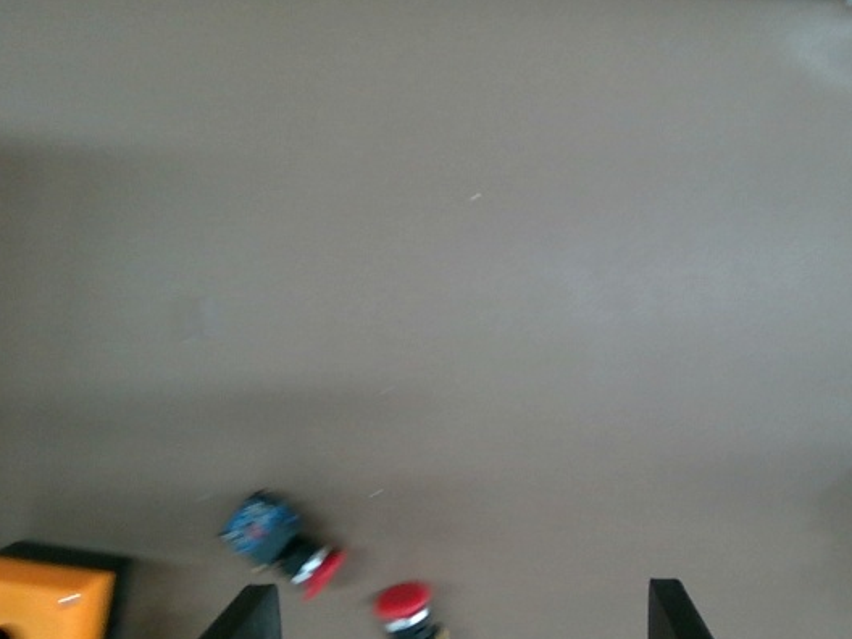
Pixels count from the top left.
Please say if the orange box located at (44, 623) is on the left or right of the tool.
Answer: left
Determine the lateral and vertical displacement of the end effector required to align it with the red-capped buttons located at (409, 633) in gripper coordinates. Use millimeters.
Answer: left by 58 millimeters, down by 152 millimeters
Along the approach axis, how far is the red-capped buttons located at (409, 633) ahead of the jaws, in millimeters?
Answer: 257 millimeters
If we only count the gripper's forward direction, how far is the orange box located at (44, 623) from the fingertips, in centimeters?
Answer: 19.7 centimeters
